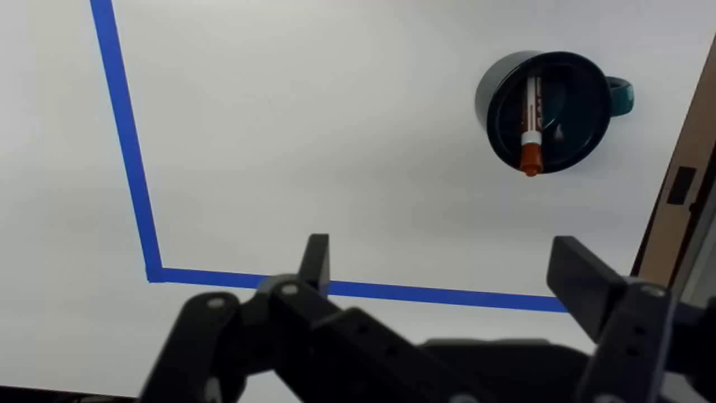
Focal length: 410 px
[request] Camera-to-mug handle @ (620,96) range? In inches, please. Leave out the unit.
[reply] 13.8
[request] Out of the spot at (610,172) and the spot at (396,302), which is closer in?
[reply] spot at (610,172)
[request] Please give distance of the mug handle @ (620,96) from the spot at (531,112). In inches, please. Leave out the unit.
[reply] 2.8
[request] Tell me if the spot at (107,272) is farther away than the spot at (390,185). (yes/no)
[reply] Yes
[request] Tell me the distance from the camera to the spot at (531,112). In inches, please. Leave out the unit.
[reply] 14.6
[request] The spot at (610,172) and the spot at (63,101): distance? In inches, please. Leave out the unit.
[reply] 24.7
[request] Estimate the distance from the camera to the spot at (63,101). In inches, please. Leave out the unit.
[reply] 18.8
